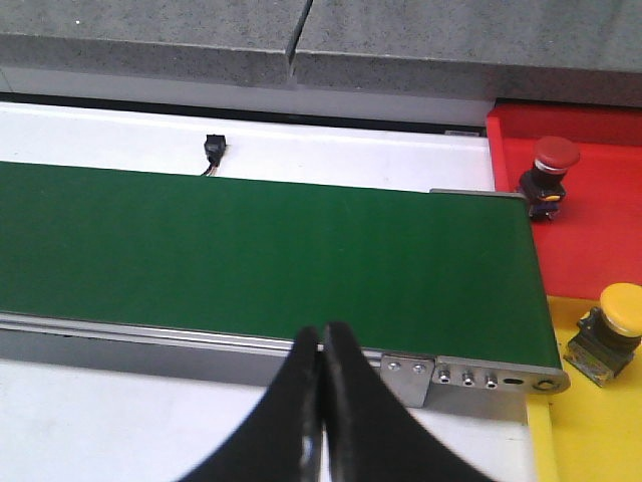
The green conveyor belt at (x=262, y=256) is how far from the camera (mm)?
Estimated at 365 millimeters.

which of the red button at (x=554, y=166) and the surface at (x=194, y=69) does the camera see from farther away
The more distant is the surface at (x=194, y=69).

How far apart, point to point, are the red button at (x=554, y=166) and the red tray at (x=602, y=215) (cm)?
Around 10.1 centimeters.

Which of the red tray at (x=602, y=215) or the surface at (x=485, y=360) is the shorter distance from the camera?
The surface at (x=485, y=360) is nearer the lens.

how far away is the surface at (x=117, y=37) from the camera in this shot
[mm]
About 536 millimeters from the camera.

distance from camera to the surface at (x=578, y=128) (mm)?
Estimated at 536 millimeters.

